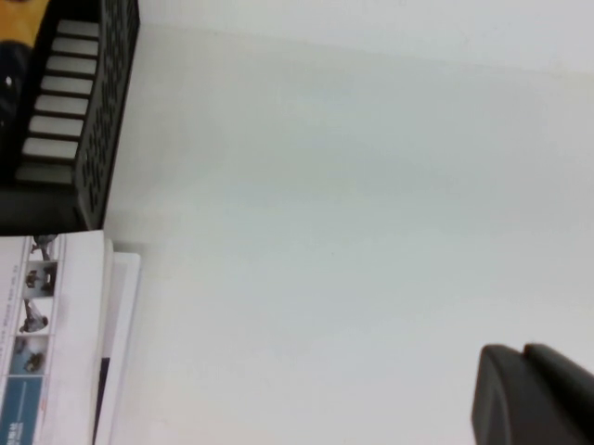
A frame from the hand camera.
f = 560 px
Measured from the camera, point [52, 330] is 364mm away.
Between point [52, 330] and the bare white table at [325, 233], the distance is 225mm.
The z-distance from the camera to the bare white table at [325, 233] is 481mm.
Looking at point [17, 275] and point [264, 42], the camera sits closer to point [17, 275].
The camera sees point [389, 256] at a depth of 481mm.
